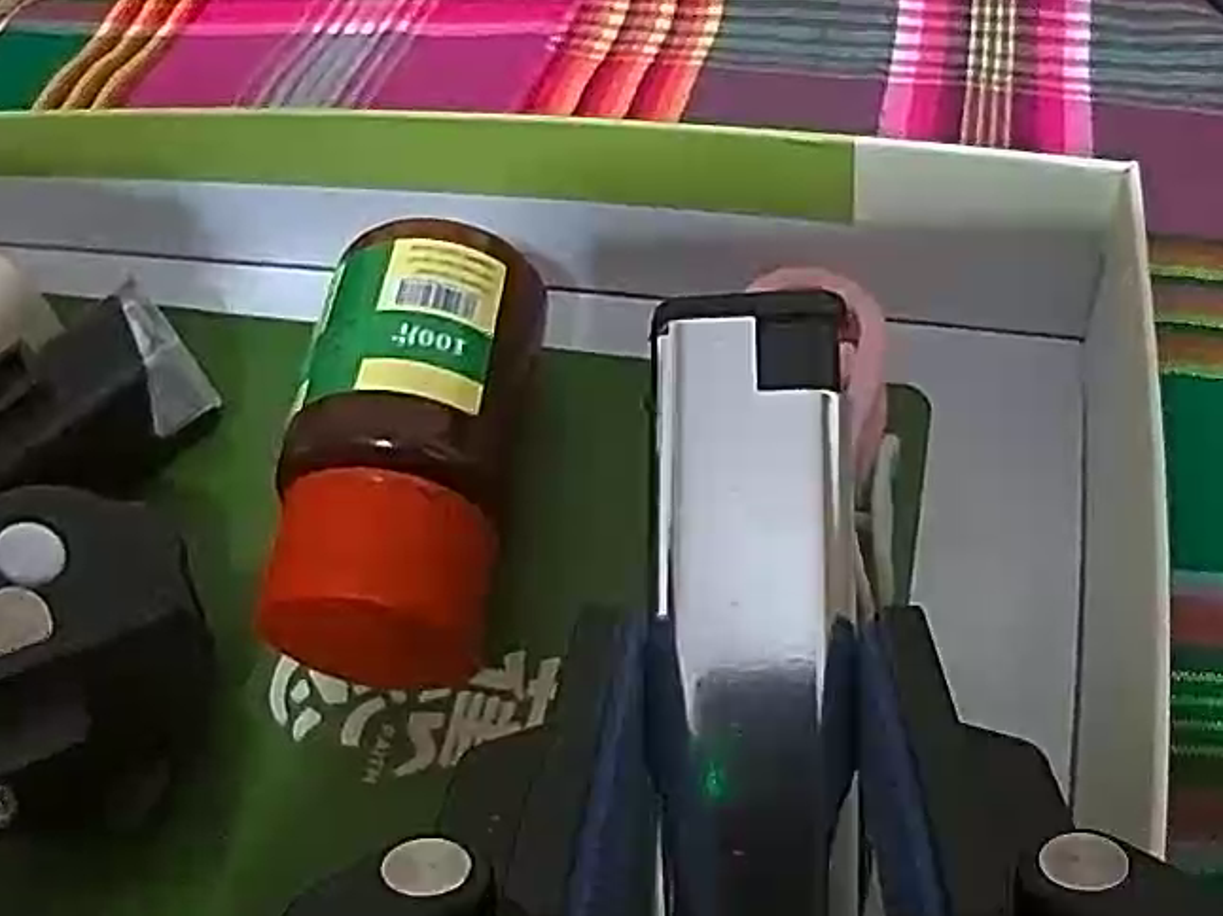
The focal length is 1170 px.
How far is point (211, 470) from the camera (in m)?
0.164
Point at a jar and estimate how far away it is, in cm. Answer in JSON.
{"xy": [406, 443], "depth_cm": 12.9}
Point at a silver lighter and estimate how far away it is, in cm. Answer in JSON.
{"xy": [758, 578], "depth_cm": 12.3}
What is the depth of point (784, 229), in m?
0.163
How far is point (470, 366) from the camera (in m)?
0.139
